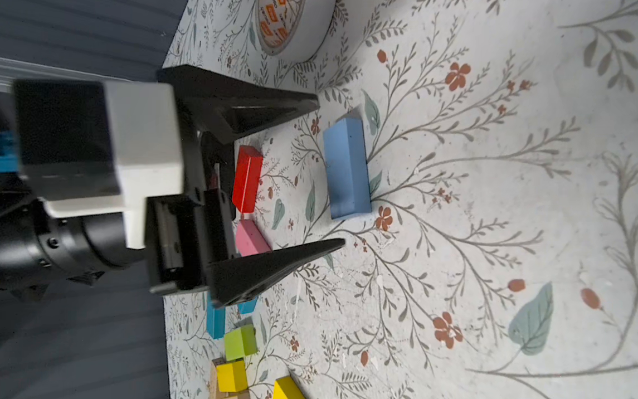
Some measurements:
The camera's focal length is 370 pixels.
The distance between the camera and point (628, 40) comes out to 5.0 inches.
distance from point (229, 290) to point (193, 357) is roughly 19.5 inches
Point (229, 290) is at a depth of 7.8 inches.
In the depth comparison of point (289, 179) and point (376, 179), the closer one is point (376, 179).
The picture puts point (193, 357) at a depth of 24.6 inches.
The z-distance from the camera to point (542, 227) is 6.0 inches.
Point (57, 155) appears at a camera distance of 5.1 inches.
The segment joining point (376, 179) and point (289, 179) has a length of 4.8 inches.
